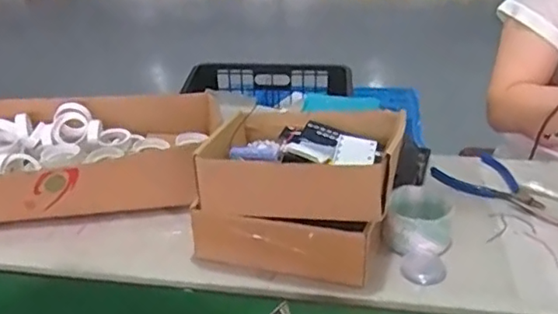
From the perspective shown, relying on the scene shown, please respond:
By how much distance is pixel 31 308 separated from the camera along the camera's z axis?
2.509 ft

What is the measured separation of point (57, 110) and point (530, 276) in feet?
2.25

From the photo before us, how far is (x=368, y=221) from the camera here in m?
0.62

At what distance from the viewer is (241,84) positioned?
151.6 cm

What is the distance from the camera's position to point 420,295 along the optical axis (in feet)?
2.09

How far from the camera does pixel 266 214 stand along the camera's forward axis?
65.8cm

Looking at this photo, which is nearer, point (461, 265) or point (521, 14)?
point (461, 265)

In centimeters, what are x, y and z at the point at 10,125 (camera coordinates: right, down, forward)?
(-39.6, -4.6, 86.9)

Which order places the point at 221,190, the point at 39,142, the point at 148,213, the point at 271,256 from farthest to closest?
the point at 39,142, the point at 148,213, the point at 271,256, the point at 221,190

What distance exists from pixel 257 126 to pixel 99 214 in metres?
0.24

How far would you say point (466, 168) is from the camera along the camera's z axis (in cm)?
86.6

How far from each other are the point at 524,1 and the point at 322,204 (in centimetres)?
51.7

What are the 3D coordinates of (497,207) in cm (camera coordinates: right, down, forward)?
(28.6, 6.7, 77.1)

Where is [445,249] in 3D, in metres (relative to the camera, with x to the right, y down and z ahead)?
(0.197, 0.110, 0.696)

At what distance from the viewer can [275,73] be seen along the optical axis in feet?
4.94

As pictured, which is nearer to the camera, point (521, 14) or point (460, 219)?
point (460, 219)

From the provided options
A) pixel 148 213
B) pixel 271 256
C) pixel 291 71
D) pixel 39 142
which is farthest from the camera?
pixel 291 71

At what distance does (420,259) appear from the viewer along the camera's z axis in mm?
675

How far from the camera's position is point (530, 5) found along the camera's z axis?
2.937 ft

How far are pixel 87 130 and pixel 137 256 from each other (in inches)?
10.38

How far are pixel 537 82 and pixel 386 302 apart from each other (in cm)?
48.9

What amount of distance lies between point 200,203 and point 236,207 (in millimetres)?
41
